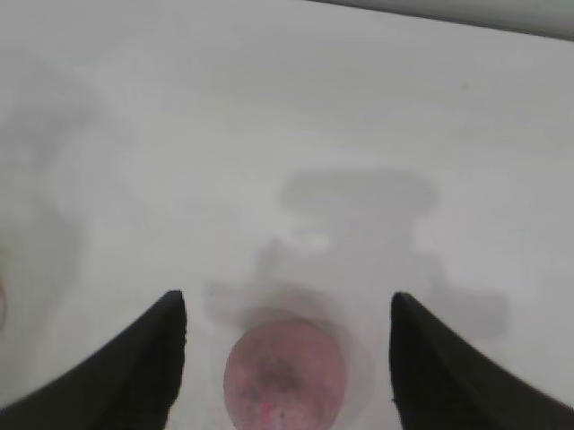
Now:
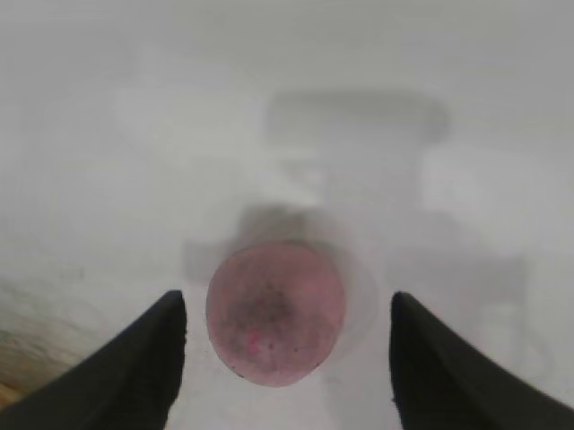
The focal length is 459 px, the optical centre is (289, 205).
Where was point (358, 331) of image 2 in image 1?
[358, 403]
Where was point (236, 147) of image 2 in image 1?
[250, 237]
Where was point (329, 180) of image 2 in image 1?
[330, 266]
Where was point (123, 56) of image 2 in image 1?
[157, 163]
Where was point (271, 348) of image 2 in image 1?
[282, 417]
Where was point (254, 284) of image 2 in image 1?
[267, 358]
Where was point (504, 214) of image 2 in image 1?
[479, 296]
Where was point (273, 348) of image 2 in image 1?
[284, 417]
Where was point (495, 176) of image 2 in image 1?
[470, 264]
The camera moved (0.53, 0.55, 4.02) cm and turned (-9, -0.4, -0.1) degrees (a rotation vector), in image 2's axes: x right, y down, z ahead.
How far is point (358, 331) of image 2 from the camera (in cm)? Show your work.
In image 1: (358, 403)
Lens distortion: small
Corrected for the turn = (358, 403) rotated by (9, 0.4, 0.1) degrees = (357, 323)
Disparity in y = 323 - 331 = -8 px, too small to triangulate
Estimated depth ≈ 22.3 cm
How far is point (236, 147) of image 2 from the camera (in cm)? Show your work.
In image 1: (250, 237)
Lens distortion: small
Corrected for the turn = (250, 237) rotated by (9, 0.4, 0.1) degrees = (253, 165)
Disparity in y = 165 - 147 = 18 px
Pixels from centre = 165 - 205 = -40 px
Depth = (focal length × move down - pixels from centre × move ahead) / disparity = (459 × 0.55 - (-40) × 4.02) / 18 = (252.45 - (-160.8)) / 18 = 413.25 / 18 = 23.0 cm
